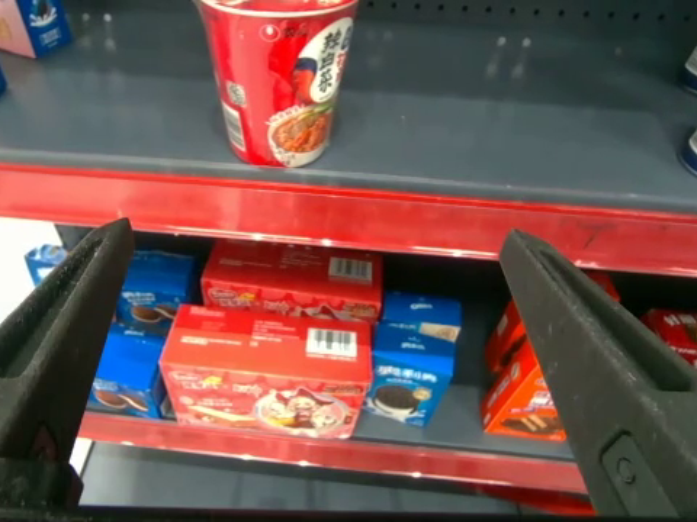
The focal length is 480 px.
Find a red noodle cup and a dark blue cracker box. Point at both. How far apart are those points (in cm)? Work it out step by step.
Red noodle cup: at (276, 38), depth: about 25.7 cm
Dark blue cracker box: at (128, 390), depth: about 60.1 cm
Difference in the image plane: about 34.0 cm
Depth difference = 60.1 - 25.7 = 34.4 cm
Total distance = sqrt(difference in the image plane^2 + depth difference^2) = sqrt(34.0^2 + 34.4^2) = 48.4 cm
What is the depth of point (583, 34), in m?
0.476
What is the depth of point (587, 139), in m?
0.356
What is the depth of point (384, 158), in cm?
33.7
